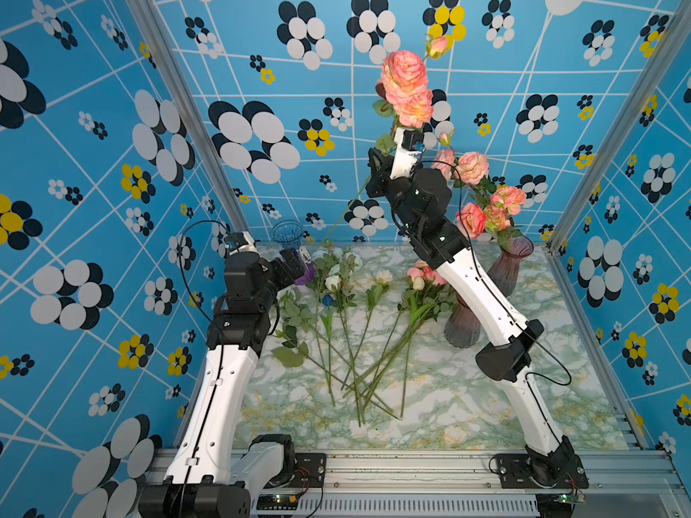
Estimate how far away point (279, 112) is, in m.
0.891
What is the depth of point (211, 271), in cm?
101.7
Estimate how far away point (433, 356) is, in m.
0.939
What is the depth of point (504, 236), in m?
0.776
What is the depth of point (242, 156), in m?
0.982
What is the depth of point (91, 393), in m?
0.611
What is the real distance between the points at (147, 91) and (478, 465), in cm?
118.3
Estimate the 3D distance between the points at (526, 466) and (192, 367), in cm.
91.3
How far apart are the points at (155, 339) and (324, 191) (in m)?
0.643
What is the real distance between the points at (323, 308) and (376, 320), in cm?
17.9
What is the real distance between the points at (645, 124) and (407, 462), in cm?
106.3
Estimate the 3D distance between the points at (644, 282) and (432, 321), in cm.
57.6
